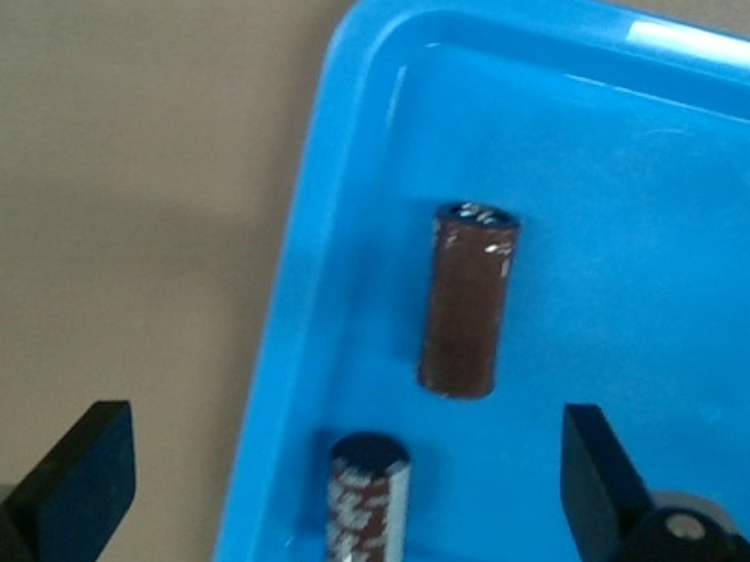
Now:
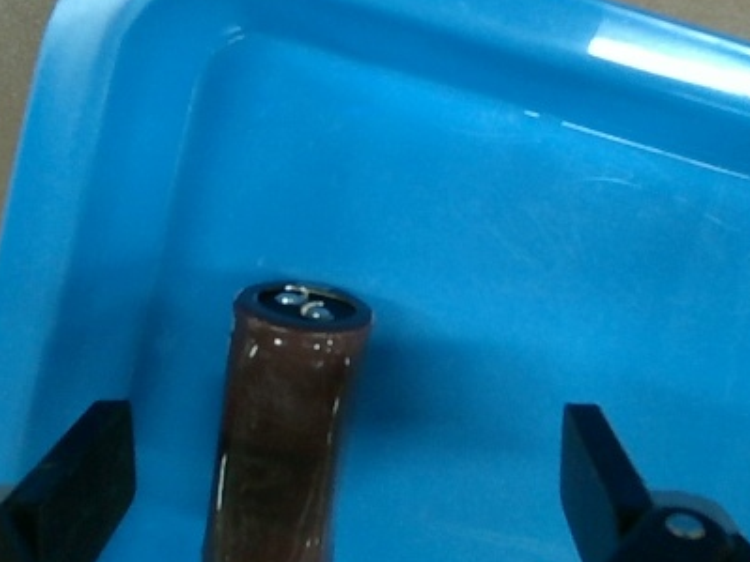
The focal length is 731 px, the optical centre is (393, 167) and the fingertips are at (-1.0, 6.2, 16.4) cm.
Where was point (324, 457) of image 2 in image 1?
[495, 308]
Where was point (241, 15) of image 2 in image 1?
[438, 35]
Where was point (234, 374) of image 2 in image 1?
[438, 257]
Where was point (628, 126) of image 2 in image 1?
[684, 95]
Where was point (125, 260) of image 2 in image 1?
[364, 189]
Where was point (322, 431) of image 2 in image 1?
[494, 291]
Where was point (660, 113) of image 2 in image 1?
[705, 87]
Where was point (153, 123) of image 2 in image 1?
[381, 103]
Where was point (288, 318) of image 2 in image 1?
[471, 222]
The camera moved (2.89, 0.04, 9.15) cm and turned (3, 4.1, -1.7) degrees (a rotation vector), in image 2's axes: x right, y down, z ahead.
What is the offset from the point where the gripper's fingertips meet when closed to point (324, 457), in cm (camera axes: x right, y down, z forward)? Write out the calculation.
Same point in image 1: (495, 308)
Lens distortion: small
Without the rotation = (495, 308) rotated by (-3, -4.1, 1.7) degrees = (438, 349)
Parallax in x = 438 - 324 = 114 px
Pixels from centre = 438 - 393 = 45 px
Depth = (focal length · move right - pixels from centre · move ahead) / parallax = (731 · 2.89 - 45 · 9.15) / 114 = (2112.59 - 411.75) / 114 = 1700.84 / 114 = 14.9 cm
Right of the camera = (x - centre x) · depth / focal length = (324 - 393) · 14.9 / 731 = -1.4 cm
Down from the camera = (y - centre y) · depth / focal length = (457 - 167) · 14.9 / 731 = 5.9 cm
Offset = (right, down, depth) - fingertips = (-1.4, 5.9, 14.9) - (-1.0, 6.2, 16.4) = (-0.4, -0.3, -1.5) cm
Between the fingers? yes
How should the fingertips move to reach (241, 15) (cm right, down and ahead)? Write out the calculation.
Same point in image 1: (438, 35)
Lens distortion: small
Without the rotation = (438, 35) rotated by (-3, -4.1, 1.7) degrees = (389, 75)
Parallax in x = 389 - 241 = 148 px
Pixels from centre = 389 - 393 = -4 px
Depth = (focal length · move right - pixels from centre · move ahead) / parallax = (731 · 2.89 - (-4) · 9.15) / 148 = (2112.59 - (-36.6)) / 148 = 2149.19 / 148 = 14.5 cm
Right of the camera = (x - centre x) · depth / focal length = (241 - 393) · 14.5 / 731 = -3.0 cm
Down from the camera = (y - centre y) · depth / focal length = (15 - 167) · 14.5 / 731 = -3.0 cm
Offset = (right, down, depth) - fingertips = (-3.0, -3.0, 14.5) - (-1.0, 6.2, 16.4) = (-2.0, -9.2, -1.9) cm
Between the fingers? no
